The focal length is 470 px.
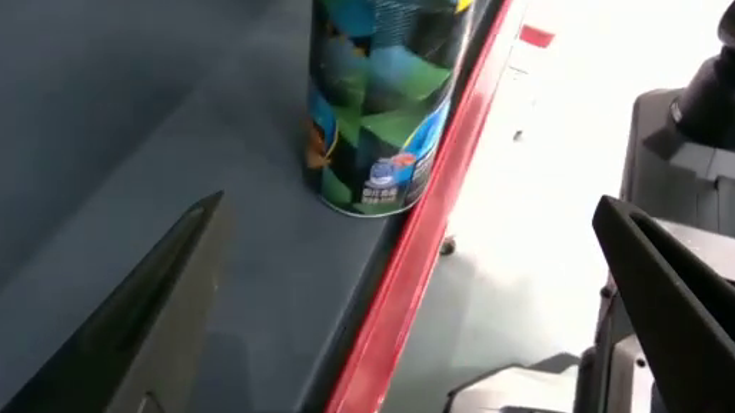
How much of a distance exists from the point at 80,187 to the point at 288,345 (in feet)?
0.424

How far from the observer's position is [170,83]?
0.273 m

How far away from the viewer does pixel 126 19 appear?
0.302 meters

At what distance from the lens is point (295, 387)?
0.183 m

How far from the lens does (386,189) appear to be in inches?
8.56

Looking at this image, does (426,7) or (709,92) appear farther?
(709,92)

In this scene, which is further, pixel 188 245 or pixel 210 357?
pixel 210 357

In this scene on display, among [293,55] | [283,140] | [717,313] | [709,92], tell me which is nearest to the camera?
[717,313]

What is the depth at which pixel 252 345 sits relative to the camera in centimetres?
19.1

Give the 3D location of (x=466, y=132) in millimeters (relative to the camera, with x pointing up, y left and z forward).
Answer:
(45, -61, 288)

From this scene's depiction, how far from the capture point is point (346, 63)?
167 mm

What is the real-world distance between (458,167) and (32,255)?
21.5cm

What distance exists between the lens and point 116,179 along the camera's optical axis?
23.4 cm

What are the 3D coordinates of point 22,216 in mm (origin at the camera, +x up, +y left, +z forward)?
(-5, 158, 219)

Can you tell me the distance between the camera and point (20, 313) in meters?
0.192

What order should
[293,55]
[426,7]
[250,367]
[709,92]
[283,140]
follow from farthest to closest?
[709,92] > [293,55] > [283,140] > [250,367] > [426,7]

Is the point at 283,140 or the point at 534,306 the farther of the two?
the point at 534,306

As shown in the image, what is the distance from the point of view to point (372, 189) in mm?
217

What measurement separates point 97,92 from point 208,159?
0.264 feet

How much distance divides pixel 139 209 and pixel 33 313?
0.197ft

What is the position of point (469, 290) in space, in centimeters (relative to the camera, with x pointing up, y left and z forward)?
(-22.6, -27.1, 122.9)

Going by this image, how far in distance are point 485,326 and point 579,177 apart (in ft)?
2.081
